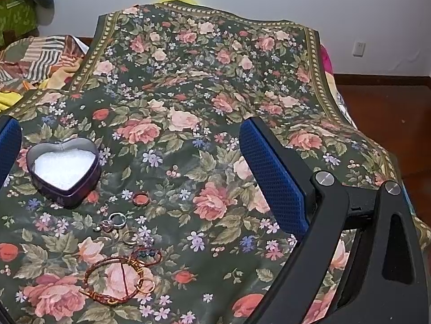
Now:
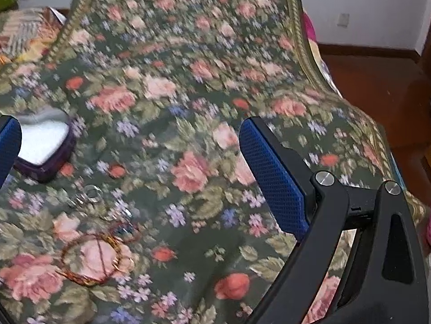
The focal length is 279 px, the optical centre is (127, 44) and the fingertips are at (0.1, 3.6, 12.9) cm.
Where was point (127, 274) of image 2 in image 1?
[148, 295]
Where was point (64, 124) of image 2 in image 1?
[90, 153]
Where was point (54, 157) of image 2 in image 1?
[80, 184]
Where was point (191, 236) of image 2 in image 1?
[211, 260]
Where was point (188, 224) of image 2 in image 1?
[207, 249]
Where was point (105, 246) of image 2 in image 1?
[128, 269]
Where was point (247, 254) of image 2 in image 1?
[263, 276]
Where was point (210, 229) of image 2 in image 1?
[228, 254]
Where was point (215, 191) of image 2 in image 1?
[234, 220]
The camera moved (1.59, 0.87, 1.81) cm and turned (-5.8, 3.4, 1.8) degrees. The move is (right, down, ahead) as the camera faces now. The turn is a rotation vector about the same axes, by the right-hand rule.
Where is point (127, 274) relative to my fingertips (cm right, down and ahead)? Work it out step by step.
Match in image 1: (148, 295)
Lens distortion: too large to triangulate
Depth by eye ≈ 19.2 cm
Right of the camera ≈ 0.0 cm
Down from the camera ≈ 21.2 cm
Offset = (right, down, depth) - fingertips = (0.0, 21.2, 19.2) - (0.1, 3.6, 12.9) = (-0.1, 17.6, 6.3) cm
If I closed now, would that point be between the fingertips? no
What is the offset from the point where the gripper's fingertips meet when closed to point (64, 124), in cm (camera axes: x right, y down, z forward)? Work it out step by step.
Match in image 1: (90, 153)
Lens distortion: too large to triangulate
Depth by eye ≈ 35.1 cm
Right of the camera ≈ -8.3 cm
Down from the camera ≈ 10.6 cm
Offset = (right, down, depth) - fingertips = (-8.3, 10.6, 35.1) - (0.1, 3.6, 12.9) = (-8.4, 7.0, 22.2) cm
If I closed now, would that point be between the fingertips? no
